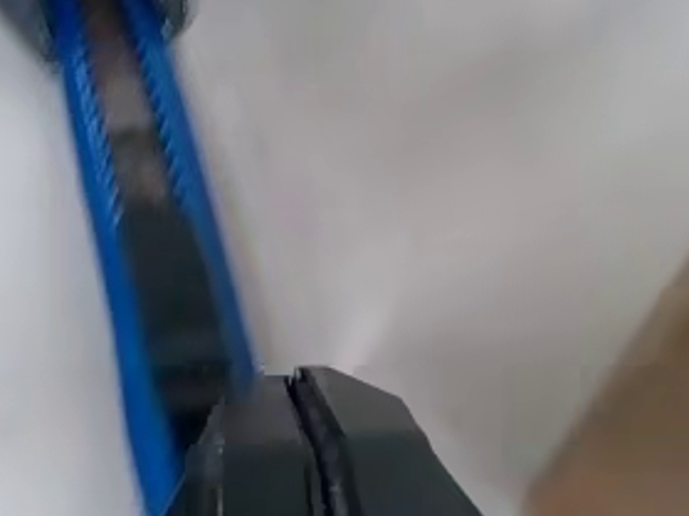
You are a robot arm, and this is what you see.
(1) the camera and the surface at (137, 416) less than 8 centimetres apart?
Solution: no
